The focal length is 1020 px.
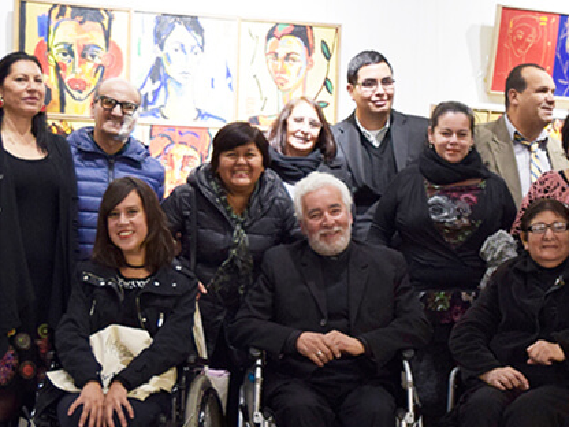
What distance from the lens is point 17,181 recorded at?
11.5ft

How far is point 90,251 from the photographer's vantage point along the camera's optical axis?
12.0ft

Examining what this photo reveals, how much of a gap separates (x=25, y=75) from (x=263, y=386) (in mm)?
1308

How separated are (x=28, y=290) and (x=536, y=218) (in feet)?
5.57

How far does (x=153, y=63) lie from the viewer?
462 centimetres

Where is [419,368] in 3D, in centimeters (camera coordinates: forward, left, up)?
(360, -48, -55)

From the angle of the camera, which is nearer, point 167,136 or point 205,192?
point 205,192

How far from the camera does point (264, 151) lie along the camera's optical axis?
3740 millimetres

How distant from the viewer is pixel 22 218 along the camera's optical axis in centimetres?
351

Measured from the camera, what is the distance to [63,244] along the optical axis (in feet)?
11.6

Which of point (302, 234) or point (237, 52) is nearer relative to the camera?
point (302, 234)

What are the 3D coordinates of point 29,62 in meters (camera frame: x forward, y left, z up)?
(3.59, 0.85, 0.51)

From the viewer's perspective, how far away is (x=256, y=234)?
3675 millimetres

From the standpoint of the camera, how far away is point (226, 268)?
3.64 metres

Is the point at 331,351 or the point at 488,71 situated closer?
the point at 331,351

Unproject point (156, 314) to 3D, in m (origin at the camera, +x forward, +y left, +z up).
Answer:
(3.41, 0.41, -0.33)

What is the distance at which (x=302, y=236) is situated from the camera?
3702 mm

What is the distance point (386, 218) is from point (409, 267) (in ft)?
0.70

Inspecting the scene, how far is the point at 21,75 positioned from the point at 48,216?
478 mm

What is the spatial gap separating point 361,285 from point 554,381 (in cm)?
73

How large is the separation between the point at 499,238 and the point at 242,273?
92cm
